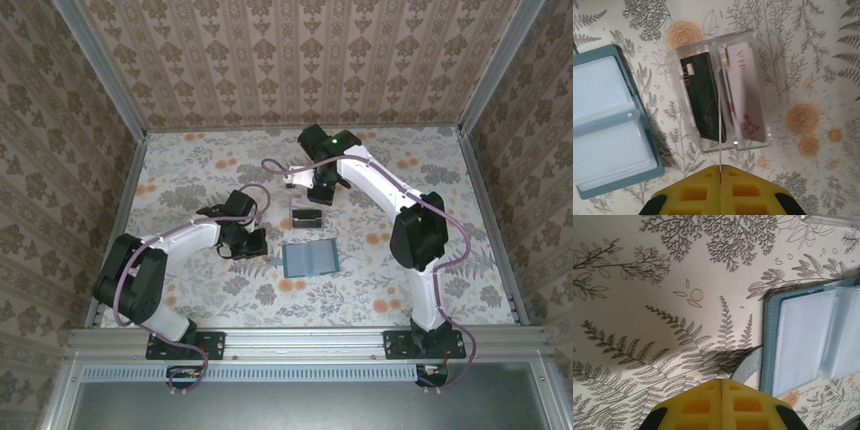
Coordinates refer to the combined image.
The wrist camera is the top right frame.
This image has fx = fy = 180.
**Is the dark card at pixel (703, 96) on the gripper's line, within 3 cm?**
Yes

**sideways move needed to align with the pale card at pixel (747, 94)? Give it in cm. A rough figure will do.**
3 cm to the right to line up with the pale card at pixel (747, 94).

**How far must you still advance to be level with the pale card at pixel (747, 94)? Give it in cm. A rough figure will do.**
About 8 cm.

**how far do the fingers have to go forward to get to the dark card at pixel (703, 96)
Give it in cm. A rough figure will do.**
The dark card at pixel (703, 96) is 9 cm ahead.

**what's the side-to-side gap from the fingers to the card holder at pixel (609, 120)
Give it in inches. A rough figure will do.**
5 in to the left or so.

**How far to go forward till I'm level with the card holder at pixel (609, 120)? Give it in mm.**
102 mm more.

